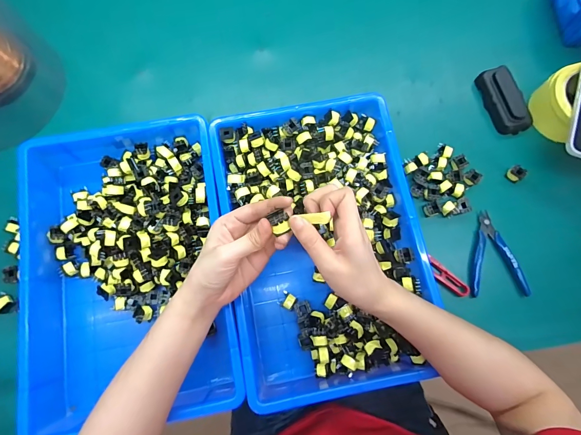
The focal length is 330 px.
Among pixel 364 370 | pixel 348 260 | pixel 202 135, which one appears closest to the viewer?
pixel 348 260

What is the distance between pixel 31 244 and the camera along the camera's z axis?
409 mm

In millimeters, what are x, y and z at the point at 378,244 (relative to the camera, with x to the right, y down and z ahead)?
(116, 36, 431)

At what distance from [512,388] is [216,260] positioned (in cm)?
32.0

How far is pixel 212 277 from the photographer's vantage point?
1.021 ft

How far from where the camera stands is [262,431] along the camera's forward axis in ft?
1.69

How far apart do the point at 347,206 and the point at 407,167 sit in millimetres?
230

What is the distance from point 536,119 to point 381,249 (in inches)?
12.67

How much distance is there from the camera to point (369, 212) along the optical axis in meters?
0.44

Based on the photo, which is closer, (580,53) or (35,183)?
(35,183)

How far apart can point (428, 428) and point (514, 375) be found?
277mm

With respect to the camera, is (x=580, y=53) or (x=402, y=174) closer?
(x=402, y=174)

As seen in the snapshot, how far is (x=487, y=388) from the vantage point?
0.33 meters

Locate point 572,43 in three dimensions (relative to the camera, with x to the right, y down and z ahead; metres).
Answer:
(0.456, -0.281, 0.531)

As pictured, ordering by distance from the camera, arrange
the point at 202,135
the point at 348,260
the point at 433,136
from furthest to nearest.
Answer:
the point at 433,136 > the point at 202,135 > the point at 348,260

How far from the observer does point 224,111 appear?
50.9 cm

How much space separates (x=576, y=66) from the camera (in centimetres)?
45.5

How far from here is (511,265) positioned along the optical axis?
0.45m

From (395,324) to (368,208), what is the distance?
0.537 ft

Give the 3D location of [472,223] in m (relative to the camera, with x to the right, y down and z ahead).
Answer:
(0.266, 0.009, 0.480)

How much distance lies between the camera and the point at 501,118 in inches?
19.65

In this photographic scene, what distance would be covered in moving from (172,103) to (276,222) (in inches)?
13.74

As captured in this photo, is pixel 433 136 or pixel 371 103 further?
pixel 433 136
